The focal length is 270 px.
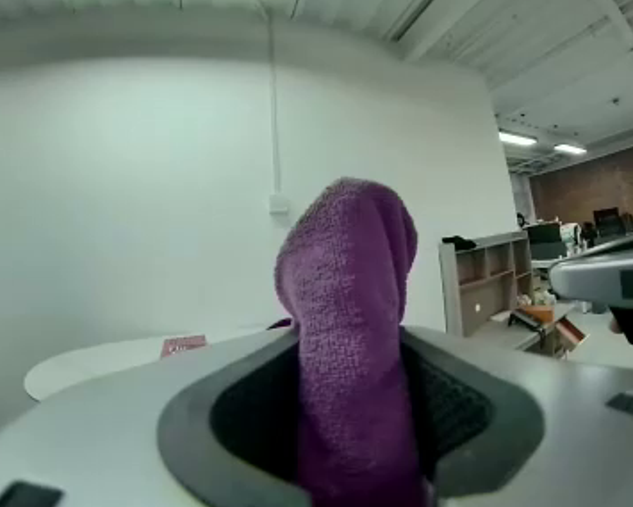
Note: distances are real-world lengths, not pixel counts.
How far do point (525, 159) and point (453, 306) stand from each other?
13.858 feet

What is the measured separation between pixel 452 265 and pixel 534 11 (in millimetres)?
1942

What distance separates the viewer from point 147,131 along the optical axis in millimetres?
1063

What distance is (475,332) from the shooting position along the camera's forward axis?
160.4 cm

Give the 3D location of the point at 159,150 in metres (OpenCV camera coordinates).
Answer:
(-0.730, -0.439, 1.090)

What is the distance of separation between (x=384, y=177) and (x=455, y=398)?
1.516 meters

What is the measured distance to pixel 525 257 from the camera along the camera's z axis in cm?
177.4

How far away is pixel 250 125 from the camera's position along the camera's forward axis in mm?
1220

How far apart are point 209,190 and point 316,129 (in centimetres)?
63.7

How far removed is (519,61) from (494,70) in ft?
0.841

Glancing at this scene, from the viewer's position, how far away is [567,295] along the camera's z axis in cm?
15.0

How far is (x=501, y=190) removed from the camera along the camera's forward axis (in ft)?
6.066

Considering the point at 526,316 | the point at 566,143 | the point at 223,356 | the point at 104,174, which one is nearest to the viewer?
the point at 223,356

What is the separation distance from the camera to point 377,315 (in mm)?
91

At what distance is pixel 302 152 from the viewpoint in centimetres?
130.9

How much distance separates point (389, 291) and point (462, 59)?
2.600 metres

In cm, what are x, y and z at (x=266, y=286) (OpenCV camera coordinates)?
(-23.1, 15.6, 126.9)

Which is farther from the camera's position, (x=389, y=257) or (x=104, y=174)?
(x=104, y=174)

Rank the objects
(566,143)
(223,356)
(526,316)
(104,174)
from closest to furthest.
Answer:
(223,356) < (104,174) < (526,316) < (566,143)

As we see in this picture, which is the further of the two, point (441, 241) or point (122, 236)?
point (441, 241)

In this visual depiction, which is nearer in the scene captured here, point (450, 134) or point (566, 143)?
point (450, 134)

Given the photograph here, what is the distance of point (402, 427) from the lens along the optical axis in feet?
0.286

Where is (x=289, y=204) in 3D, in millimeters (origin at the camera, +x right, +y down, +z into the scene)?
(-133, -236, 1296)
